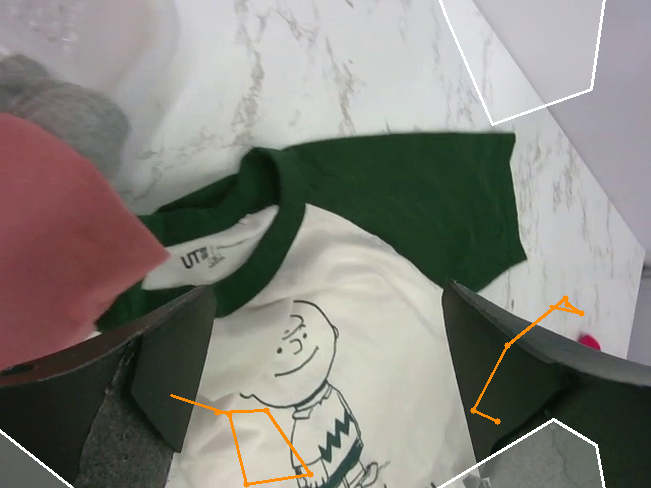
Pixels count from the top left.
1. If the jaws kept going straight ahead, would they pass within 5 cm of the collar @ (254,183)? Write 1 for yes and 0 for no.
0
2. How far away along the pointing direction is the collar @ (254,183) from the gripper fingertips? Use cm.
~16.7 cm
